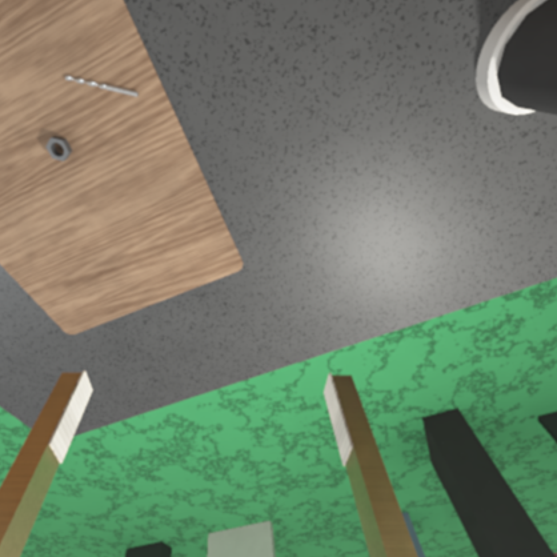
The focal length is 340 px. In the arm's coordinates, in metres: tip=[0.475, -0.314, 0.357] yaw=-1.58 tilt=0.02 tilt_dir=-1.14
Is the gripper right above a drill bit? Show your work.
Drill bit: pixel (104, 85)
Spot straight below the gripper: (219, 186)
Error right in the image ≈ -0.104 m
Error up in the image ≈ 0.090 m
Image right, in the arm's axes = (cos(yaw), sin(yaw)) = (cos(-1.58), sin(-1.58)) = (-0.009, -1.000)
Image up, in the arm's axes = (-sin(yaw), cos(yaw)) = (1.000, -0.009)
Move = error right * image right + error up * image up = -0.104 * (-0.009, -1.000) + 0.090 * (1.000, -0.009) = (0.091, 0.103) m
New position = tip + move = (0.475, -0.314) + (0.091, 0.103) = (0.566, -0.211) m
Distance to move = sqrt(0.091^2 + 0.103^2) = 0.137 m
Lined up (within 0.02 m)? 0.137 >= 0.02, so no
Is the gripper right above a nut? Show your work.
Nut: pixel (55, 152)
Spot straight below the gripper: (219, 186)
Error right in the image ≈ -0.165 m
Error up in the image ≈ 0.034 m
Image right, in the arm's axes = (cos(yaw), sin(yaw)) = (cos(-1.58), sin(-1.58)) = (-0.009, -1.000)
Image up, in the arm's axes = (-sin(yaw), cos(yaw)) = (1.000, -0.009)
Move = error right * image right + error up * image up = -0.165 * (-0.009, -1.000) + 0.034 * (1.000, -0.009) = (0.035, 0.165) m
New position = tip + move = (0.475, -0.314) + (0.035, 0.165) = (0.510, -0.149) m
Distance to move = sqrt(0.035^2 + 0.165^2) = 0.169 m
Lined up (within 0.02 m)? 0.169 >= 0.02, so no
